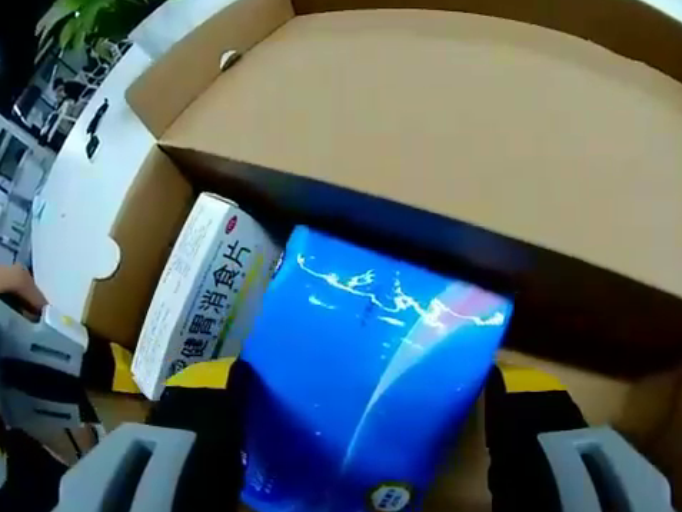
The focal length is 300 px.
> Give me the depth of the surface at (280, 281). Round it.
12cm
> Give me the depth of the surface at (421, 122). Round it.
9cm
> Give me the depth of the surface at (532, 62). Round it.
9cm
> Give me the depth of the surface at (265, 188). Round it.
12cm
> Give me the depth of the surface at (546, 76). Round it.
8cm
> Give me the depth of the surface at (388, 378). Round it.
9cm
